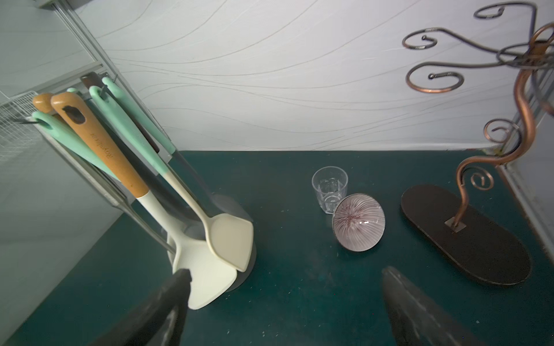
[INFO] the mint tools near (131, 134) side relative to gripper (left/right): left
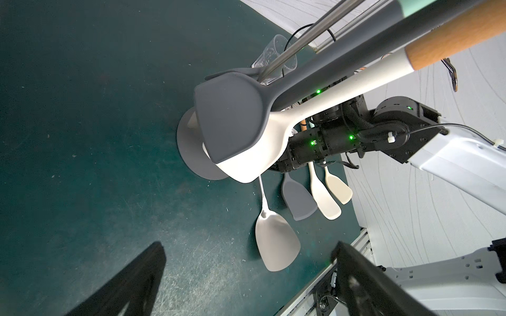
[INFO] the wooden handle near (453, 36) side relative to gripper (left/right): right
